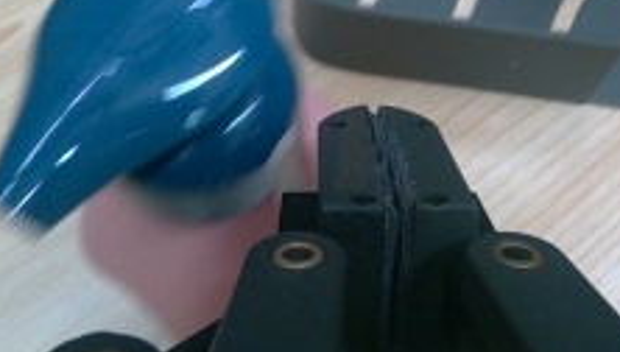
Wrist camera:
I need to know which of the spot at x=316, y=247 and the spot at x=473, y=90 is farther from the camera.
=> The spot at x=473, y=90.
How far off is the spot at x=565, y=208 from whoever took this picture?
=> 8.7 in.
Checking: how far is the spot at x=470, y=4 from my camera right now?
=> 10.1 in.
What's the 3D distance the spot at x=473, y=90 to the spot at x=565, y=208?
=> 2.3 in.
Less than 2 in between the lens and the spot at x=308, y=236? Reply YES or NO.
=> NO.
